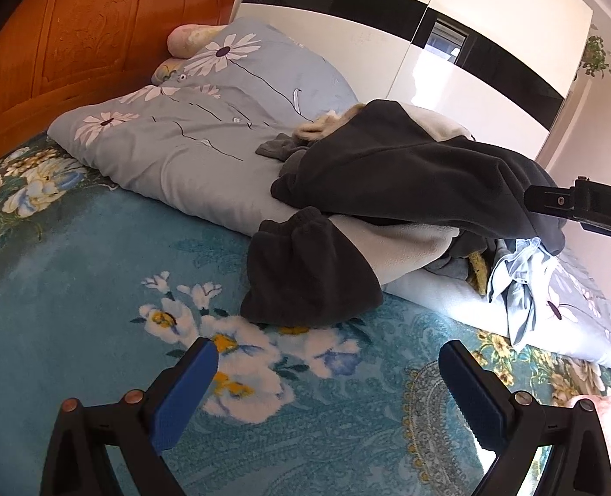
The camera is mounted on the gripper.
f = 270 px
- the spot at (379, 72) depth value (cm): 121.9
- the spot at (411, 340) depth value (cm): 27.3
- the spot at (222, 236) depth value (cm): 32.7
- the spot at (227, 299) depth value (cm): 26.0
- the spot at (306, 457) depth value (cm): 15.8
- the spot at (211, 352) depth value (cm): 9.6
